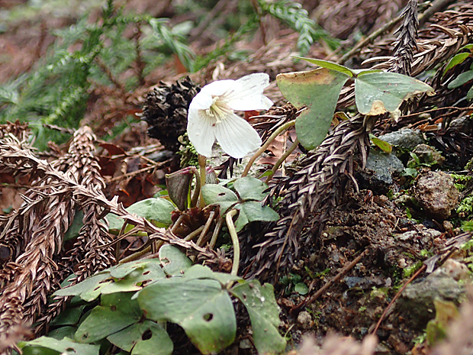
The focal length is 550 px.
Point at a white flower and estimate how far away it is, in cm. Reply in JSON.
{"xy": [223, 117], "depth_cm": 20.7}
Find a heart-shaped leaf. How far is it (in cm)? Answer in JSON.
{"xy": [314, 99], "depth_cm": 19.6}
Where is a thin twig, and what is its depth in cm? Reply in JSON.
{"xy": [328, 284], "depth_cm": 19.0}
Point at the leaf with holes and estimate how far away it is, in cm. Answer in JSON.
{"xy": [117, 279], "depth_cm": 18.7}
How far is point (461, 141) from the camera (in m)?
0.23
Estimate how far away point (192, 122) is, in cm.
19.7
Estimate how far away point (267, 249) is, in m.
0.18
